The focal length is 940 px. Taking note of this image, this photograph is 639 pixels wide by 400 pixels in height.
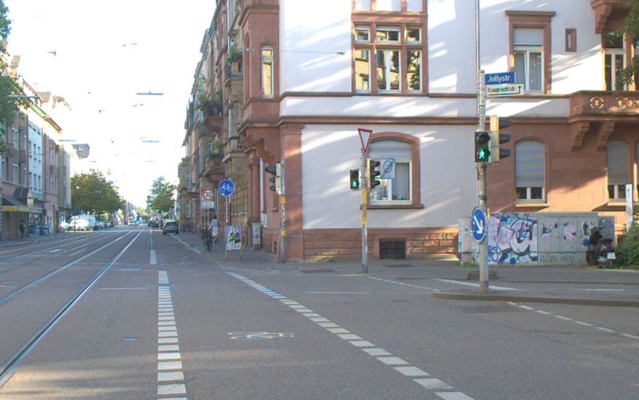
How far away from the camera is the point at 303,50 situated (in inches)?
1304

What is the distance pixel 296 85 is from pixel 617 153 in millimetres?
12242

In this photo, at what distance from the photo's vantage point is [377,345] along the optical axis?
11.2 m

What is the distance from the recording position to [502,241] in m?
29.6

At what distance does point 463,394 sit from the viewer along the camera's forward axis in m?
8.14

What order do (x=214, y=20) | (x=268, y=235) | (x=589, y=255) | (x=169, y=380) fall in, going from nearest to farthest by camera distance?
1. (x=169, y=380)
2. (x=589, y=255)
3. (x=268, y=235)
4. (x=214, y=20)

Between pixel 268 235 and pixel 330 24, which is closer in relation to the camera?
pixel 330 24

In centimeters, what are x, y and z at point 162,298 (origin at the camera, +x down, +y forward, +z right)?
(182, 1827, -307)

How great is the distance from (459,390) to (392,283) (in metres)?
14.7

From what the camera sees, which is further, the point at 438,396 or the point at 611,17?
the point at 611,17

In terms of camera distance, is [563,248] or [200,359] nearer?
[200,359]

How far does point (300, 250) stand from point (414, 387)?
2436 cm

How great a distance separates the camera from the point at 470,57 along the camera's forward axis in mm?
34186

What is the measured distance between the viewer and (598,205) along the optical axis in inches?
1369

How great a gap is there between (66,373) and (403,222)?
2496cm

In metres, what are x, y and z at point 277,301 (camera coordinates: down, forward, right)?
(1.77, 17.15, -0.76)

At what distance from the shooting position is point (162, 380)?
28.9ft

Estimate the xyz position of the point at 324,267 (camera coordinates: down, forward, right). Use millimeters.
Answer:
(2059, 29916, 153)

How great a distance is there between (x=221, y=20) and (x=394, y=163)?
35.1 meters

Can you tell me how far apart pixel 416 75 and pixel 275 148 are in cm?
824

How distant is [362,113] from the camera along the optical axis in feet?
110

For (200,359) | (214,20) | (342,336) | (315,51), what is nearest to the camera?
(200,359)

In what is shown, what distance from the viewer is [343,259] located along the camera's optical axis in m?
33.1
